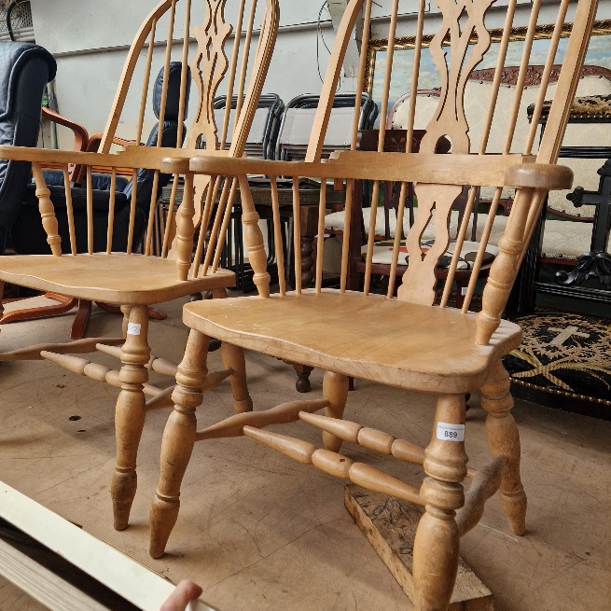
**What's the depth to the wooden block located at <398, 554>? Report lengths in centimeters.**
114.4

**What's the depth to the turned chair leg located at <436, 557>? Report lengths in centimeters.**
90.2

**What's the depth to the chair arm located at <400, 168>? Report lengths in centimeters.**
132.5

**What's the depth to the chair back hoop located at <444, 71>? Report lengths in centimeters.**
133.1

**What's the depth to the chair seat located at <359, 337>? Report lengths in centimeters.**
104.9

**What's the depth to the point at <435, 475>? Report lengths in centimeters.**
91.8

